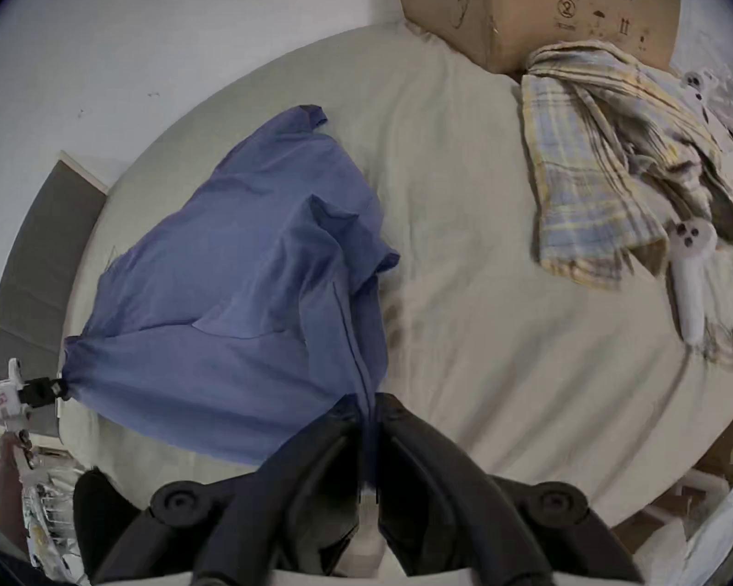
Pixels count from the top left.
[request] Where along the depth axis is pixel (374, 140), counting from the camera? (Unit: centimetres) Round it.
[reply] 28 cm
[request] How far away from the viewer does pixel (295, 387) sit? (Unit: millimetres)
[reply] 198 mm
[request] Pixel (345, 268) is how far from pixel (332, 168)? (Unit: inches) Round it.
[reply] 5 in
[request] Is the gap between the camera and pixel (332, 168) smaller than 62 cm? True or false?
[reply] true
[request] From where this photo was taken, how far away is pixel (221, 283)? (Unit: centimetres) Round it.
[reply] 26 cm
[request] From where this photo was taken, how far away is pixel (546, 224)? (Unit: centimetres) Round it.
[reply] 18 cm
